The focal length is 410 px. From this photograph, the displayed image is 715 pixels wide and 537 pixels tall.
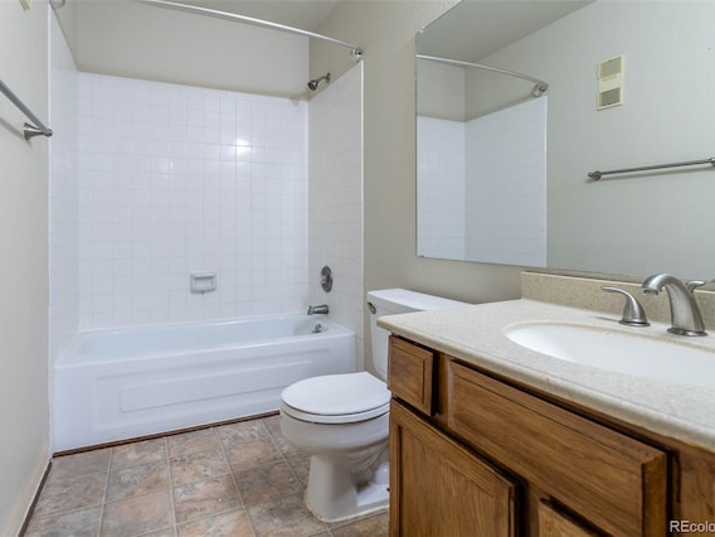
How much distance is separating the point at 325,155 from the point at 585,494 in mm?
2579

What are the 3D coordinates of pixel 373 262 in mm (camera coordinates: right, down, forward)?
(85, -31, 2290)

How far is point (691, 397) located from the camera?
53cm

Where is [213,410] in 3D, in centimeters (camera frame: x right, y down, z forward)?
(-78, 76, 221)

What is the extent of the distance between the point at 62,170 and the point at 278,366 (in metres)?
1.52

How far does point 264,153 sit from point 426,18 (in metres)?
1.57

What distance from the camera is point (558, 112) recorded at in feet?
4.23

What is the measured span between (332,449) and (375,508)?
0.36 meters

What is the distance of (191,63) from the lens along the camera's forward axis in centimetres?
278

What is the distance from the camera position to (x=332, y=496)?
1.49 metres

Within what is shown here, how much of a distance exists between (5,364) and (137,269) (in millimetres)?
1488

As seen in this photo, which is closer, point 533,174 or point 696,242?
point 696,242

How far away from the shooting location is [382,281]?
7.28 feet

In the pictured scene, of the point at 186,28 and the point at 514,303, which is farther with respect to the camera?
the point at 186,28

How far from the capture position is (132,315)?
2676 millimetres

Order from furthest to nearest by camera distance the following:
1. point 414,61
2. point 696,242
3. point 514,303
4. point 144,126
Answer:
point 144,126 → point 414,61 → point 514,303 → point 696,242

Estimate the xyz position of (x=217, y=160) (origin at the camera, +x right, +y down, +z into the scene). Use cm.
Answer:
(-98, -75, 287)

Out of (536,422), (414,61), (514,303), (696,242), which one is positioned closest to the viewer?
(536,422)

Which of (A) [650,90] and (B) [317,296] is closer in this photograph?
(A) [650,90]

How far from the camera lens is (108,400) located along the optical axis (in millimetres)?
1990

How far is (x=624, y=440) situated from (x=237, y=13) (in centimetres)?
311

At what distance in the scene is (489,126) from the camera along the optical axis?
156 centimetres

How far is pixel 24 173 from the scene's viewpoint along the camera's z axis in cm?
147
